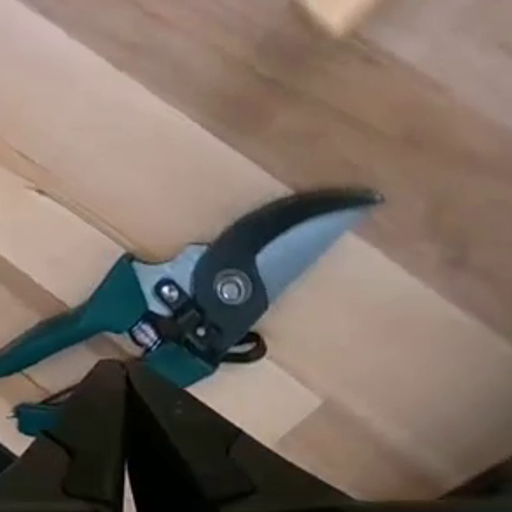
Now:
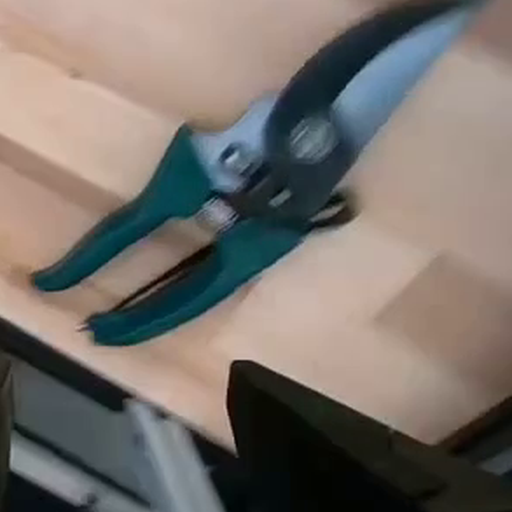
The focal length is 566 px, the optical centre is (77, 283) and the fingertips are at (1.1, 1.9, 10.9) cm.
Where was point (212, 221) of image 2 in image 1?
[144, 338]
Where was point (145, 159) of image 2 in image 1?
[90, 275]
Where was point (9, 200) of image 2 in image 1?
out of view
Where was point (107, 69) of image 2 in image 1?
[67, 191]
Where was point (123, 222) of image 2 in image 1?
[63, 326]
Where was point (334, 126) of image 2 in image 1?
[251, 279]
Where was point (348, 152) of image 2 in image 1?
[262, 302]
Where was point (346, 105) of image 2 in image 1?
[262, 264]
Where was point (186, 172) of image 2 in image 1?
[124, 294]
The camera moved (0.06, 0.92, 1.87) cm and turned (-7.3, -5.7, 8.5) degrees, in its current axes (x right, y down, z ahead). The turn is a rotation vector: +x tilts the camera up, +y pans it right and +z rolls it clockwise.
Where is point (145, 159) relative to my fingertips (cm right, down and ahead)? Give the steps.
Match in image 1: (90, 275)
Lens distortion: small
Corrected for the turn = (90, 275) rotated by (7.3, 5.7, -8.5) degrees = (140, 196)
Disparity in y = 196 − 159 = 37 px
Pixels from centre = 196 − 283 = -87 px
Depth = (focal length × move down − pixels from centre × move ahead) ÷ disparity = (566 × 0.92 − (-87) × 1.87) ÷ 37 = (520.72 − (-162.69)) ÷ 37 = 683.41 ÷ 37 = 18.5 cm
Right of the camera = (x − centre x) × depth ÷ focal length = (145 − 77) × 18.5 ÷ 566 = 2.2 cm
Down from the camera = (y − centre y) × depth ÷ focal length = (159 − 283) × 18.5 ÷ 566 = -4.1 cm
From the fingertips = (right, down, depth) − fingertips = (2.2, -4.1, 18.5) − (1.1, 1.9, 10.9) = (1.1, -6.0, 7.6) cm
Is that point where the fingertips would close? no
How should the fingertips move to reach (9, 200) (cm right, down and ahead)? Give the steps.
Match in image 1: out of view, so can't triangulate
Estimated depth ≈ 23.2 cm
Right of the camera = (x − centre x) × depth ÷ focal length = (9 − 77) × 23.2 ÷ 566 = -2.8 cm
Down from the camera = (y − centre y) × depth ÷ focal length = (200 − 283) × 23.2 ÷ 566 = -3.4 cm
From the fingertips = (right, down, depth) − fingertips = (-2.8, -3.4, 23.2) − (1.1, 1.9, 10.9) = (-3.9, -5.3, 12.3) cm
Is that point where the fingertips would close? no
